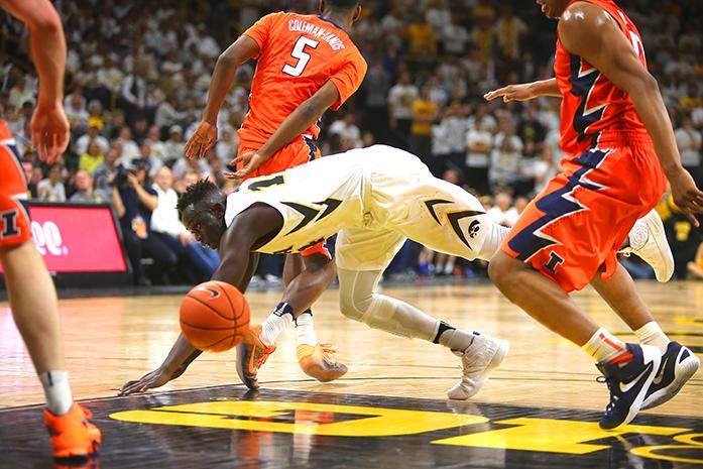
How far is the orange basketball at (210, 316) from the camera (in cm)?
471.5
